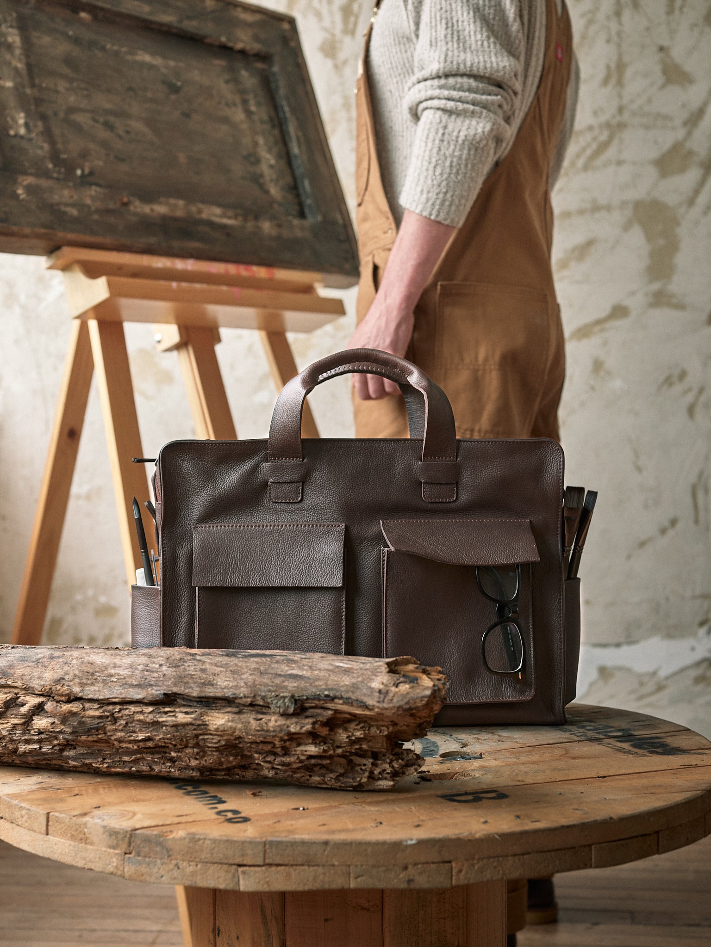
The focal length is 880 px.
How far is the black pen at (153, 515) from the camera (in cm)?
93.6
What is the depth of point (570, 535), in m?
0.941
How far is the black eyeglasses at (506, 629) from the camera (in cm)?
87.9
